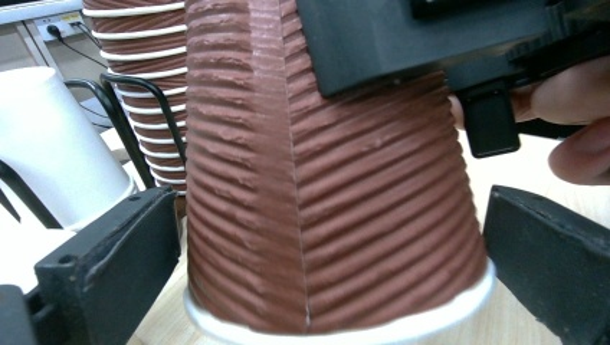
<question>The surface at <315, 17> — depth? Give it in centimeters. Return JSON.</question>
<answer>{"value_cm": 4.8}</answer>
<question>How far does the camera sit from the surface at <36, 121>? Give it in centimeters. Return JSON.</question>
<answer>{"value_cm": 17.5}</answer>
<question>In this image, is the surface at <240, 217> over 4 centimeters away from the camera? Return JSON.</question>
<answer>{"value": true}</answer>
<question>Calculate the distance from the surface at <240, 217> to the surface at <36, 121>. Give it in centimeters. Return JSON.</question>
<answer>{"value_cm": 18.8}</answer>
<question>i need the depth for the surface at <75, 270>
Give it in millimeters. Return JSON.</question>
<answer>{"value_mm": 61}</answer>
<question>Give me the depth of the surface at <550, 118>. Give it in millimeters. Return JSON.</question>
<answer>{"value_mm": 96}</answer>
